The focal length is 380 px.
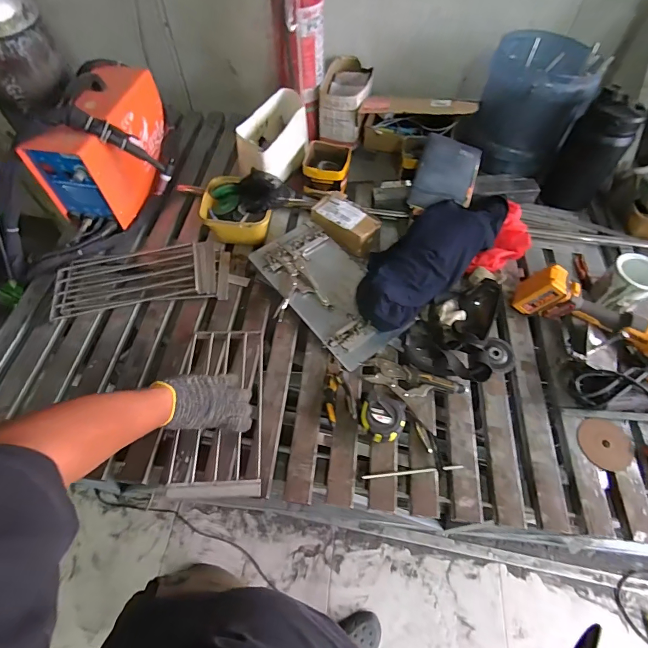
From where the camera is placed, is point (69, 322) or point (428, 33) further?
point (428, 33)

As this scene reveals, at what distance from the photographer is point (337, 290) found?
0.891m

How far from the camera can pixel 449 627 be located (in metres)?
1.232

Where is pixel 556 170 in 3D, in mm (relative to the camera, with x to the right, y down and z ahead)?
(650, -428, 1060)

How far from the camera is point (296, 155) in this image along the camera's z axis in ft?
3.487

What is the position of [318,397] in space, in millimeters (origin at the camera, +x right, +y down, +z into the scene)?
(-11, 152, 784)

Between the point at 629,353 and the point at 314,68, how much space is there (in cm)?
106.0

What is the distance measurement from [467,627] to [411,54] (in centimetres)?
181.5

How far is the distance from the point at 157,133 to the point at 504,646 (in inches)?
73.27

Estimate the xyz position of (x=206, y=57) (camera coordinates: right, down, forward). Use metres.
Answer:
(-0.381, -0.865, 1.240)

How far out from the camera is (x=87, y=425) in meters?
0.423

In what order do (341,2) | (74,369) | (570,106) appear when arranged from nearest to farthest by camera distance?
1. (74,369)
2. (570,106)
3. (341,2)

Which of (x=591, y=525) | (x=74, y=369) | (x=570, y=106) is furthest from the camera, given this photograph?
(x=570, y=106)

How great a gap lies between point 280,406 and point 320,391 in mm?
86

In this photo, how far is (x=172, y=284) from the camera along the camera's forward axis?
930 millimetres

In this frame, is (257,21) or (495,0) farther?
(257,21)

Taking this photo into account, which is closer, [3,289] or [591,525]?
[591,525]

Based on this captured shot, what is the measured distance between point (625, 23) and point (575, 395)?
105.6cm

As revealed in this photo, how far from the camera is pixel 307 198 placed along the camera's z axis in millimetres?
1107

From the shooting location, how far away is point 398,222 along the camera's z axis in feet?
3.384

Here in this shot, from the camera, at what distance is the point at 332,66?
3.823 ft

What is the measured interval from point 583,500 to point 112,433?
766 millimetres

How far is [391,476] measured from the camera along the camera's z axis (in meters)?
0.702
